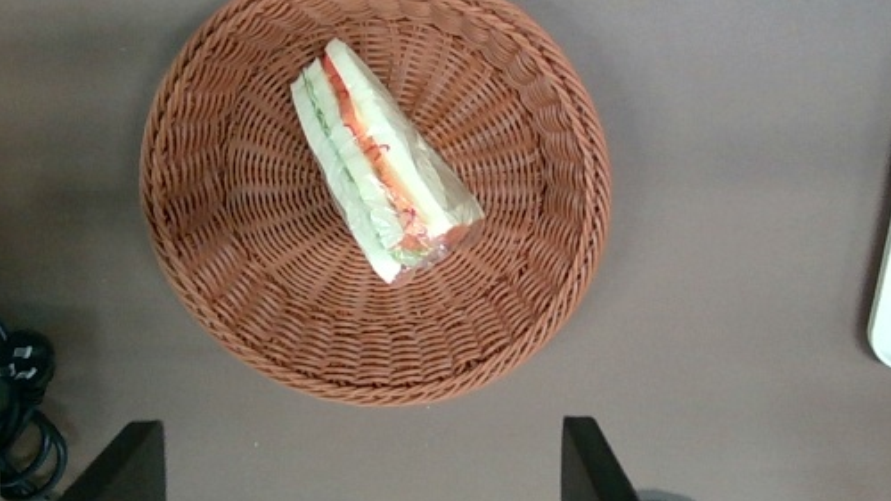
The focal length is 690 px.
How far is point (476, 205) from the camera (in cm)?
40.5
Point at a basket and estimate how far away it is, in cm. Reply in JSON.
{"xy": [209, 250], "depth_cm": 46.4}
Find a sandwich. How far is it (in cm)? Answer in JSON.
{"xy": [376, 161], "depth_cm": 38.1}
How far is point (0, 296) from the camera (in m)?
0.51
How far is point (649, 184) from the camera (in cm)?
48.4
